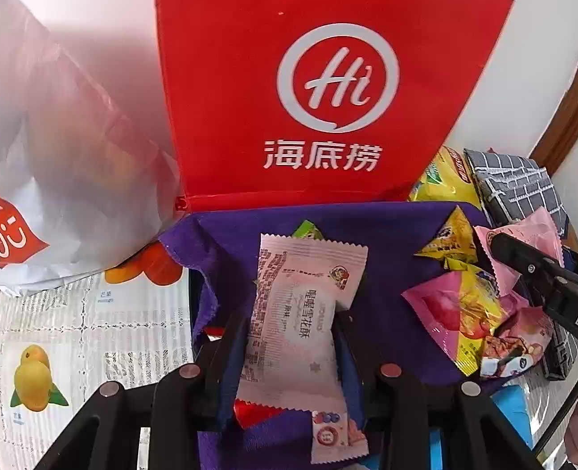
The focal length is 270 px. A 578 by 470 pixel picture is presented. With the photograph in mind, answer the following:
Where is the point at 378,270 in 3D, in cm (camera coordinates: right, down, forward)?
(8.6, 3.3, 25.3)

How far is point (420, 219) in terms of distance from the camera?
278mm

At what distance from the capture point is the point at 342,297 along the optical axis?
0.364 ft

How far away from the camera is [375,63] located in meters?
0.15

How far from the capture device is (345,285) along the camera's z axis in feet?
0.37

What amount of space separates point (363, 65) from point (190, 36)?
0.11 metres

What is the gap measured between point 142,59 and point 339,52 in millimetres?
186

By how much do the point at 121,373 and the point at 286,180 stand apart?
0.692 ft

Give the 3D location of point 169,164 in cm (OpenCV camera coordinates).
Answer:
(-11.7, -7.1, 24.6)

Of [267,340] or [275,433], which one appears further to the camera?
[275,433]

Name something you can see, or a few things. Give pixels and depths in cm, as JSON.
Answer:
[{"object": "pale pink snack packet", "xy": [302, 319], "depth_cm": 11.3}, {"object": "red paper bag", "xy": [325, 74], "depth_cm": 15.2}, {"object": "fruit-printed table", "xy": [84, 341], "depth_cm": 17.5}]

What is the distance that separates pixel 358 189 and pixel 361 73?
0.11 meters

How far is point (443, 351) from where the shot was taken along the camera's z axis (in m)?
0.21

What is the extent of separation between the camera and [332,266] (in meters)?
0.12

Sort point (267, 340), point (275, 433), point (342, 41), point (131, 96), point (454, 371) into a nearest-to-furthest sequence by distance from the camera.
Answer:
1. point (267, 340)
2. point (342, 41)
3. point (275, 433)
4. point (454, 371)
5. point (131, 96)

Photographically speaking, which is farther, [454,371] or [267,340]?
[454,371]

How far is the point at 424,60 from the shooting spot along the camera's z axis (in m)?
0.14

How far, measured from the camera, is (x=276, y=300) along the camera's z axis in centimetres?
11.8
